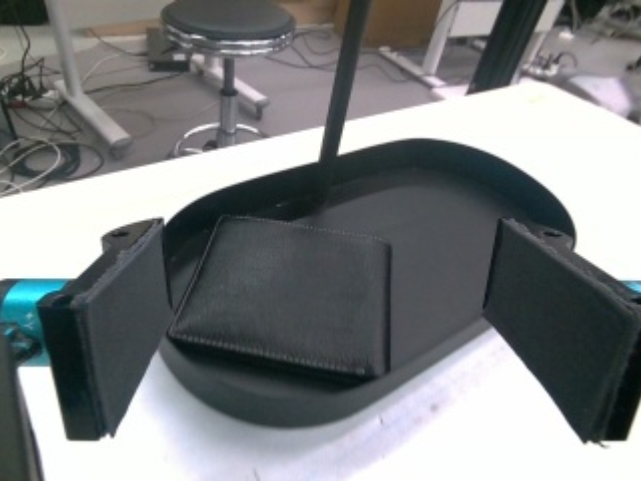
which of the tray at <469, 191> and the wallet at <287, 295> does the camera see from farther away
tray
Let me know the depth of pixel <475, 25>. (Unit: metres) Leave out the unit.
2.086
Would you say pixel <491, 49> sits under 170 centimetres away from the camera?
Yes
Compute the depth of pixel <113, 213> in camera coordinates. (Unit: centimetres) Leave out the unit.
30.0
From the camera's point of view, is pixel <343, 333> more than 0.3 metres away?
No
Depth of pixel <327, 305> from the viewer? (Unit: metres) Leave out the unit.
0.245
